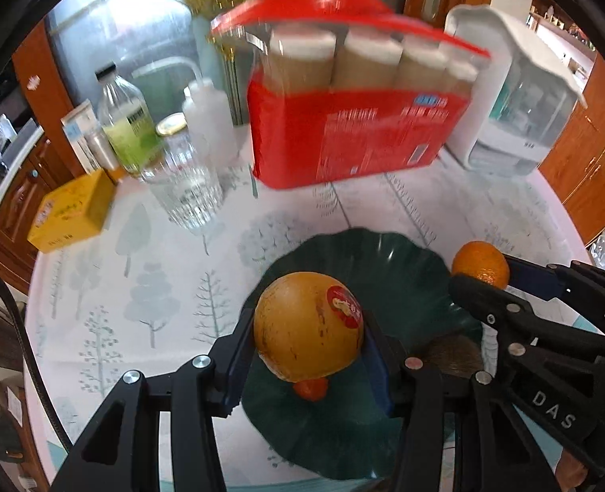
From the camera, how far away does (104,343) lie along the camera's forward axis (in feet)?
0.650

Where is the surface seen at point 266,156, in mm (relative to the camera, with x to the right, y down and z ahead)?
(-38, -97, 252)

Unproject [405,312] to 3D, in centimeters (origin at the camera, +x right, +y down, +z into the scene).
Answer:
(10.2, 6.5, 22.3)

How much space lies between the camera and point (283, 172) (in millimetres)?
273

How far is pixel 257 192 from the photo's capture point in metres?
0.307

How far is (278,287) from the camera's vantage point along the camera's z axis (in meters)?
0.106

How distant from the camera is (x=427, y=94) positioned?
20.3cm

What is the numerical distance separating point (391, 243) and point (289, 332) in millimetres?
183

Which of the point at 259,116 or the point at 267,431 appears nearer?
the point at 267,431

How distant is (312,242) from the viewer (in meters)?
0.239

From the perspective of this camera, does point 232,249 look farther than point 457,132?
No

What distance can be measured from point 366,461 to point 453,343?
0.409ft

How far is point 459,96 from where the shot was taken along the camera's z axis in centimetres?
21.0

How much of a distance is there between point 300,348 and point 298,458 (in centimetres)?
13.6

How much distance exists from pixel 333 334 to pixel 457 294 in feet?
0.243

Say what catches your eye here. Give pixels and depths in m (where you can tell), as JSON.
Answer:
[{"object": "tablecloth", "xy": [146, 303], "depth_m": 0.228}, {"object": "yellow box", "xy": [72, 211]}, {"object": "small red fruit", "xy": [312, 389], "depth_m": 0.171}, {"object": "white appliance", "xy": [517, 95]}, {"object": "red sticker", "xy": [345, 307], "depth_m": 0.101}, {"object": "dark green scalloped plate", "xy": [385, 263], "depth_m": 0.242}]

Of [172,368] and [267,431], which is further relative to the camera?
[172,368]

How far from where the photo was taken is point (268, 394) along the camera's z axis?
0.575 feet
